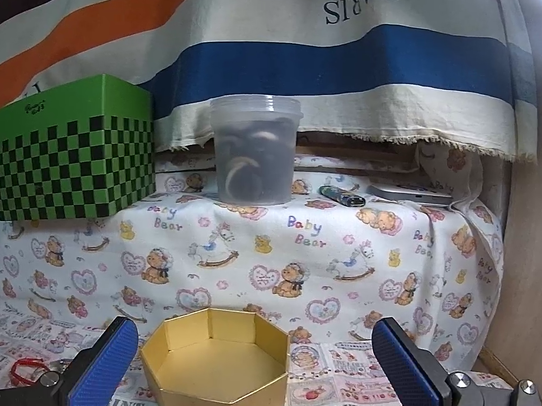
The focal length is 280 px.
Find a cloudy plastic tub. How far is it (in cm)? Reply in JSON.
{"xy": [254, 128], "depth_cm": 24.2}
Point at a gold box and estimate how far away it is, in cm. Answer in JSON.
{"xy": [216, 368], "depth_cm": 24.0}
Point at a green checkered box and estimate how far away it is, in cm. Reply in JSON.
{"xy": [71, 148], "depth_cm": 20.6}
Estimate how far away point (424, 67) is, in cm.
18.5
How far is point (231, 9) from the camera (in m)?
0.22
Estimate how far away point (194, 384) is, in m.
0.22
